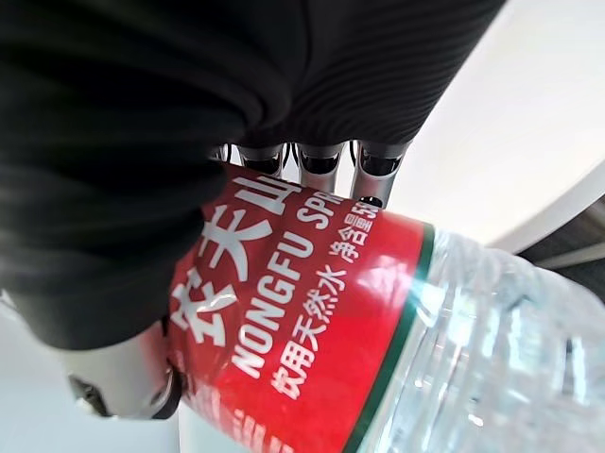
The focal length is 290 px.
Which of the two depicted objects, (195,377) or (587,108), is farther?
(587,108)

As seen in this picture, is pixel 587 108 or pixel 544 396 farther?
pixel 587 108

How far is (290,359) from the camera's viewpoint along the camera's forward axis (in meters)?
0.072

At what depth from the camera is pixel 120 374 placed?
0.068 m

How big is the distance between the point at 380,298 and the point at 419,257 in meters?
0.016

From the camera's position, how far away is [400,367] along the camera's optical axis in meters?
0.070

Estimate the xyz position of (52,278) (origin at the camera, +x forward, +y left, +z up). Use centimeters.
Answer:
(5.0, 4.2, -0.7)

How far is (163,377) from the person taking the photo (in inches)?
3.05

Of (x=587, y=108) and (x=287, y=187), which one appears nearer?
(x=287, y=187)

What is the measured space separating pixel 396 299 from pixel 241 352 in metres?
0.043

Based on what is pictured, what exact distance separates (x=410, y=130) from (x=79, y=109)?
0.077 meters

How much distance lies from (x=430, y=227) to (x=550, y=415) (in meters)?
0.052

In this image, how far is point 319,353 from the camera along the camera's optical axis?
72mm

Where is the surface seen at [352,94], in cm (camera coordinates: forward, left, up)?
(6.2, -1.3, 3.1)

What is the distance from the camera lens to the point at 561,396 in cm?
6.4

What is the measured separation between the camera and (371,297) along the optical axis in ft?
0.248

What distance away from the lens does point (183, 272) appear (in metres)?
0.080

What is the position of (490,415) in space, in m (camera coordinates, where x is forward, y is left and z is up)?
(0.065, -0.046, -0.041)

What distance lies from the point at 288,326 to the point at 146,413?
4.7 cm

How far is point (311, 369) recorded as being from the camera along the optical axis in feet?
0.234

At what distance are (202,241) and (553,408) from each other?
0.313ft
